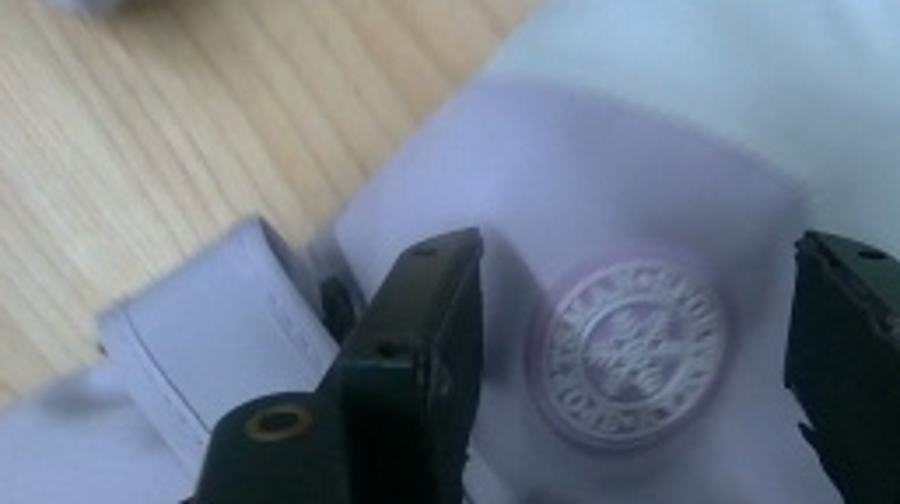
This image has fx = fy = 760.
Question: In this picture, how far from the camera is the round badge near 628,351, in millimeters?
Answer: 123 mm.

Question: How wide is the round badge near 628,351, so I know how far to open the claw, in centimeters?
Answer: 2.6 cm.

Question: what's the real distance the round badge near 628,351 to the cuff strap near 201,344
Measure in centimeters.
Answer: 6.4 cm.

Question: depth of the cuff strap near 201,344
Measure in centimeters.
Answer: 10.5 cm.

